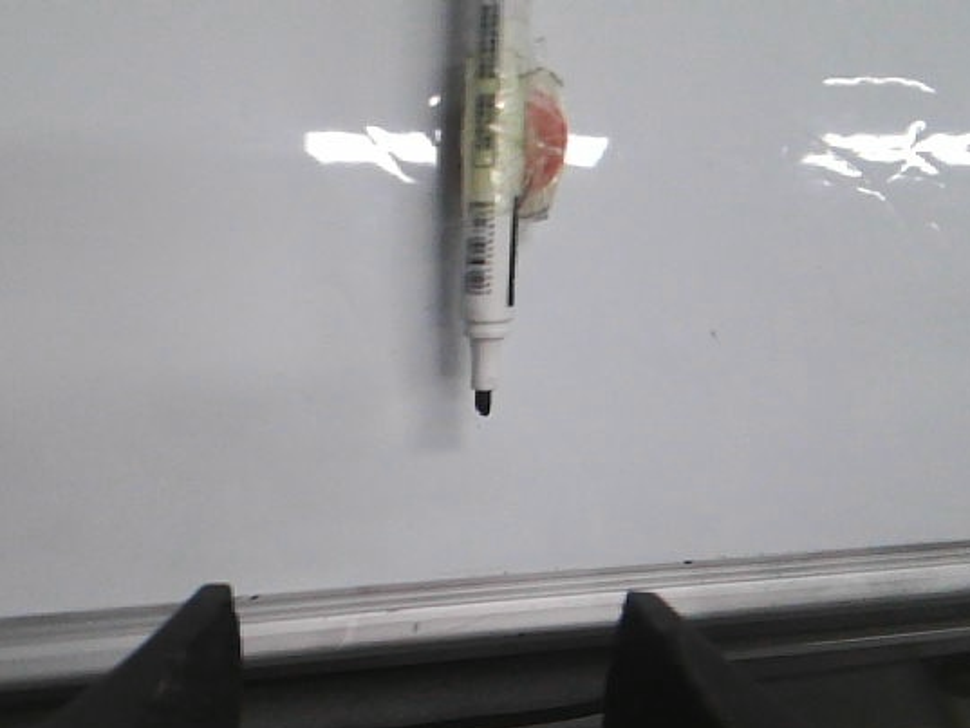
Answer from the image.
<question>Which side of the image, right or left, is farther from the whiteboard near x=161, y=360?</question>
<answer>Right</answer>
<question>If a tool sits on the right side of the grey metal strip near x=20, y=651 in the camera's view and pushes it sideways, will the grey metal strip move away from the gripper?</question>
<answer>Yes</answer>
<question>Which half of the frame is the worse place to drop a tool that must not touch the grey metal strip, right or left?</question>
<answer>Left</answer>
